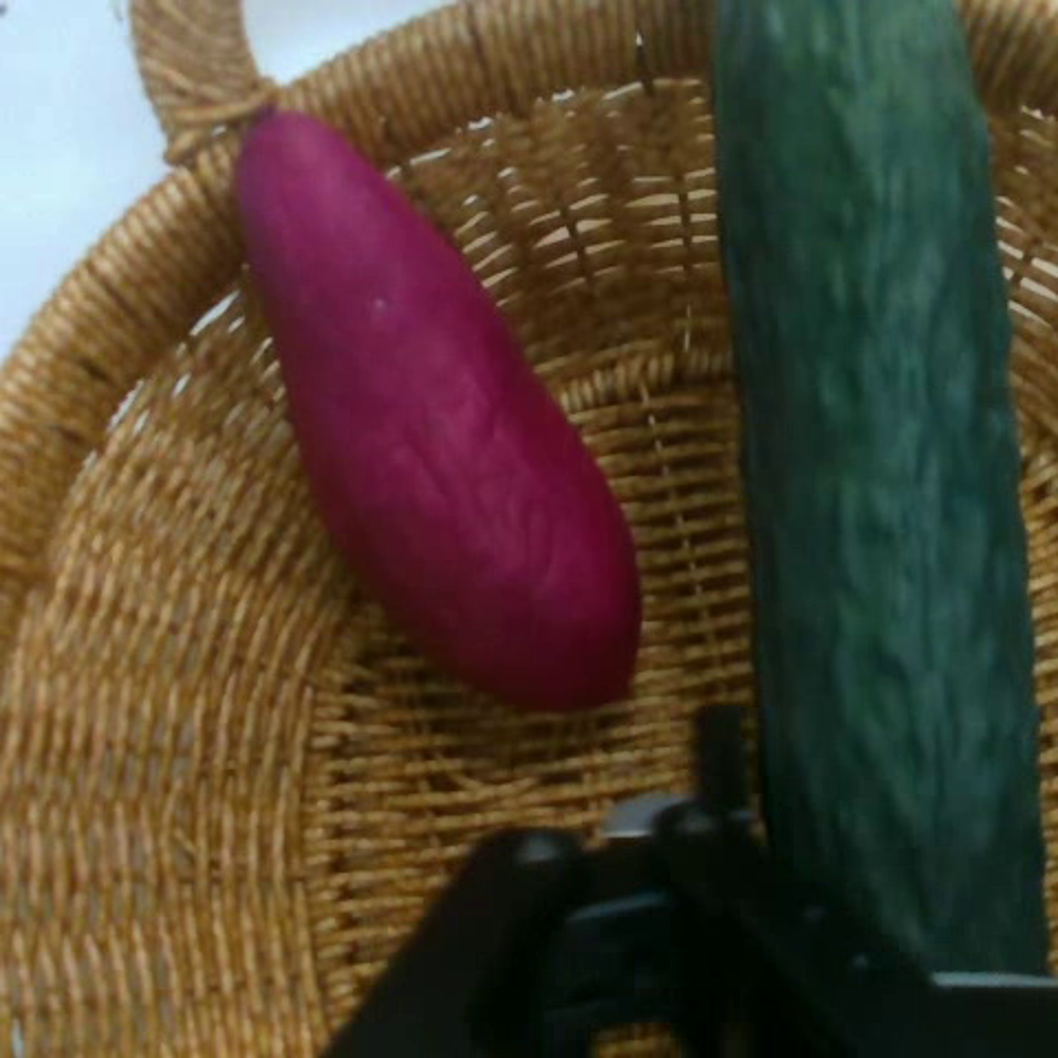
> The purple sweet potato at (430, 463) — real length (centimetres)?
About 11.3cm, I think.
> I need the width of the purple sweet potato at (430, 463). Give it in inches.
I'd estimate 1.7in.
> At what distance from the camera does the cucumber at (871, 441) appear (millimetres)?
Maybe 168mm.
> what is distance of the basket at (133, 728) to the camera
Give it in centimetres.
25.6cm or so.
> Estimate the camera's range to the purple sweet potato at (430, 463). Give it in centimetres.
Maybe 22.1cm.
